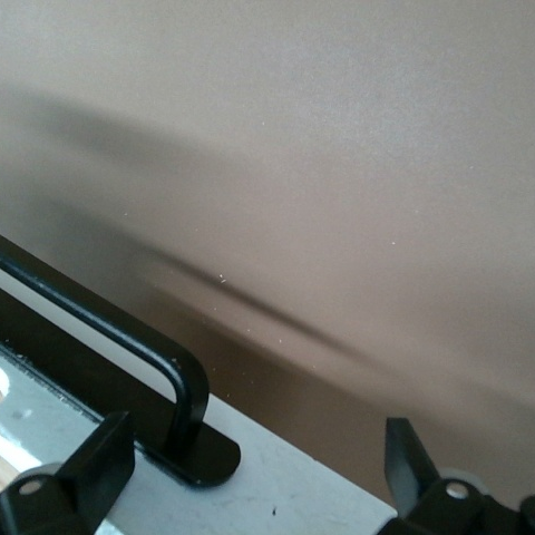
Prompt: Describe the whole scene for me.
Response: A black bar with a rounded bend is fixed to a pale, light-catching surface at the lower left. Behind it is a plain brownish-grey surface with soft dark shadows or reflections and a few tiny pale specks. Black gripper parts with round metal fasteners poke in along the bottom edge.

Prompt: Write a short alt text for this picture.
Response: Black gripper fingers near a black handle on a pale surface, with a plain brownish surface beyond.

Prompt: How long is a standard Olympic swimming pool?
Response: A standard Olympic swimming pool is 50 metres long.

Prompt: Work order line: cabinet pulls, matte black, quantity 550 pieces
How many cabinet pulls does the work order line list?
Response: The work order line lists 550 pieces.

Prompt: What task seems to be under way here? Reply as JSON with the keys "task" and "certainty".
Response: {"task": "possibly reaching for or moving near a black handle", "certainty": "low"}

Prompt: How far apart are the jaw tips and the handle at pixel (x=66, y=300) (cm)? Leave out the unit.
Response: 8.6

